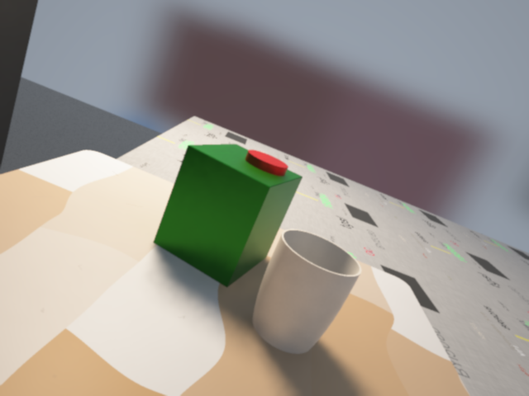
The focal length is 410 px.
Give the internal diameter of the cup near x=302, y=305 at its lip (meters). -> 0.045 m
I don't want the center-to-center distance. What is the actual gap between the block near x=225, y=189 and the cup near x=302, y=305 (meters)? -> 0.020 m
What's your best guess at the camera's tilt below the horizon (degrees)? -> 16 deg
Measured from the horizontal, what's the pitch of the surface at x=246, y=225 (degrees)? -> 90 deg
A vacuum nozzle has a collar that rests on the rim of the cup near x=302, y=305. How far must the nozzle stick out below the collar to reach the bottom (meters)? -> 0.047 m
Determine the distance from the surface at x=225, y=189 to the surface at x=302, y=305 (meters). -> 0.084 m
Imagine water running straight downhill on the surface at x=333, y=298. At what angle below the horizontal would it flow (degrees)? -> 89 deg
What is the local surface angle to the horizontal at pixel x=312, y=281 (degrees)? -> 90 deg
